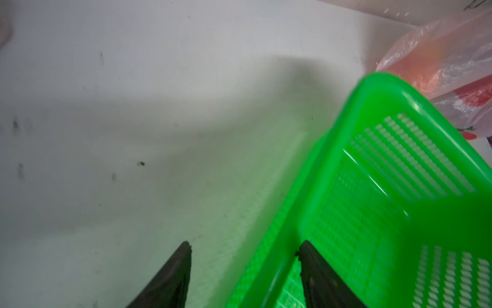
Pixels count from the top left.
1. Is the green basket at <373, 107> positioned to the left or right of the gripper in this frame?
right
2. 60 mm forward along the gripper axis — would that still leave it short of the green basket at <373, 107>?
yes
